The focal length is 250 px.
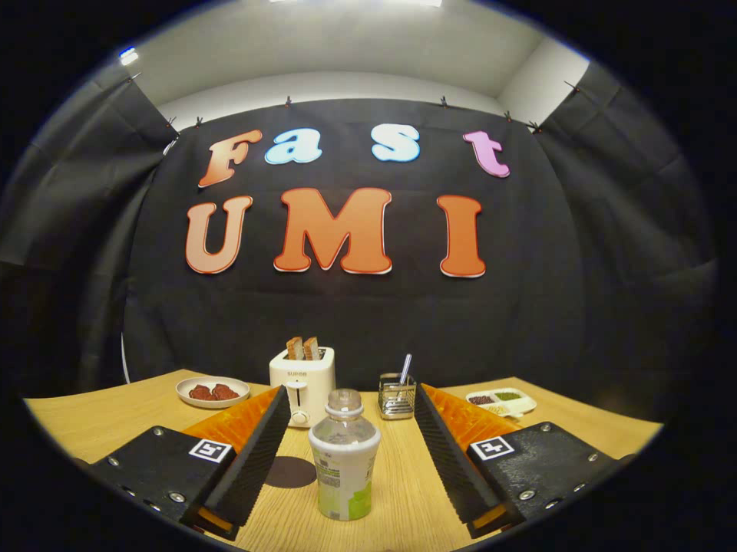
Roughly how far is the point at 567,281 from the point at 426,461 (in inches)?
32.32

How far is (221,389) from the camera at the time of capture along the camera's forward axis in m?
0.481

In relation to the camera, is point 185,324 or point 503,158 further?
point 503,158

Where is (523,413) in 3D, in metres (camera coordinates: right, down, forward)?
(0.335, 0.324, 0.374)

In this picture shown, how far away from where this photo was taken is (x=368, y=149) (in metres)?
0.791

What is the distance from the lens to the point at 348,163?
2.529ft

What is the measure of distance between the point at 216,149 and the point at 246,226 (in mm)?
563

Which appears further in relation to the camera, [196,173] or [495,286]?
[196,173]

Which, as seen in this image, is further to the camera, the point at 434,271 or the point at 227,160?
the point at 227,160

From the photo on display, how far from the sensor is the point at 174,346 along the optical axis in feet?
2.249

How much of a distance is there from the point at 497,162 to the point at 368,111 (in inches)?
22.96

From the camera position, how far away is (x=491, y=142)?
82.5cm

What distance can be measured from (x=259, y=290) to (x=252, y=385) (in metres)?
0.328

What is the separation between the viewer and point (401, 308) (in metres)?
0.680

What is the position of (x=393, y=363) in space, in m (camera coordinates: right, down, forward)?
(0.073, 0.281, 0.664)

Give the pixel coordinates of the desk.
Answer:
(107, 418)

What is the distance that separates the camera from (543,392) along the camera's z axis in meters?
0.454

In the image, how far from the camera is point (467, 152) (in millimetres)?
803
